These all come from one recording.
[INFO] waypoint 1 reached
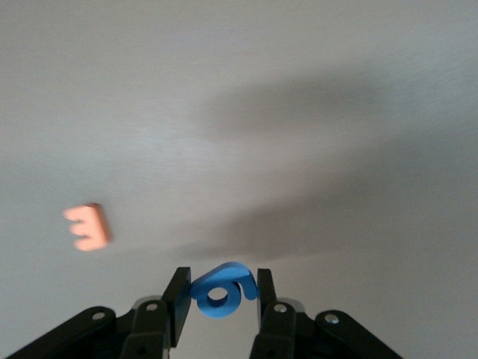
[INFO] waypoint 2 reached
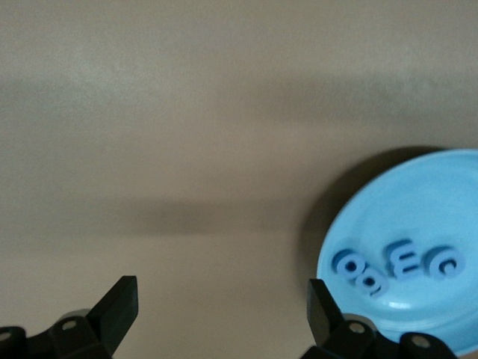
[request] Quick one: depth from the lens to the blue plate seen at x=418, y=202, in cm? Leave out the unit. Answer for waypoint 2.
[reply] 24.8
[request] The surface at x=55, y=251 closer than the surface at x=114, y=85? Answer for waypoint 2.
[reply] no
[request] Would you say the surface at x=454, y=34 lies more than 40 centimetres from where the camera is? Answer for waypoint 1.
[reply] no
